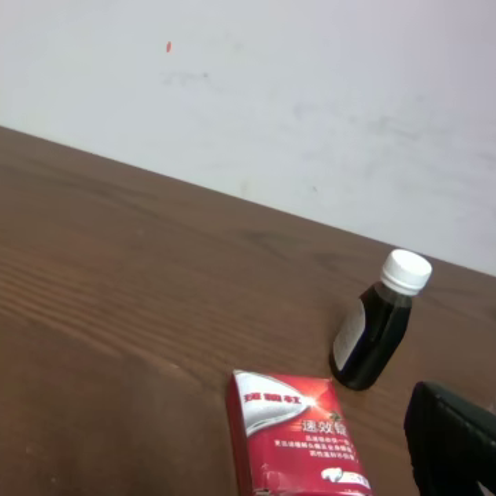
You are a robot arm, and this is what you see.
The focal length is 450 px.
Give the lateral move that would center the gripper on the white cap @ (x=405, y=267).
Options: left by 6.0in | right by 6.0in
right by 6.0in

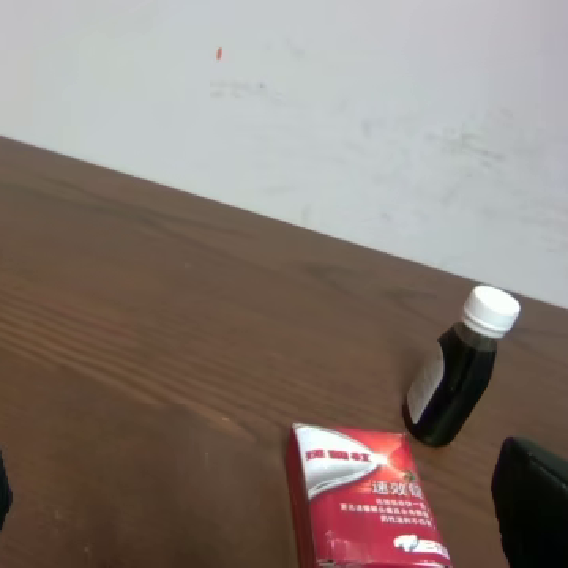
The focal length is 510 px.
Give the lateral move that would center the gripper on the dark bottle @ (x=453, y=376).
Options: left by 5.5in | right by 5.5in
right by 5.5in

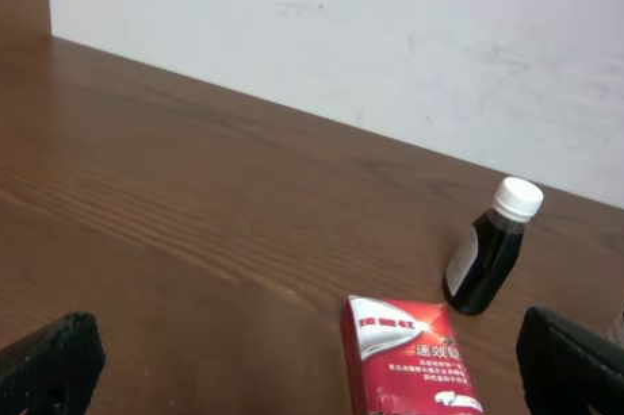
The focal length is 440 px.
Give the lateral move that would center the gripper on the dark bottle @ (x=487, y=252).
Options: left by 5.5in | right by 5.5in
right by 5.5in

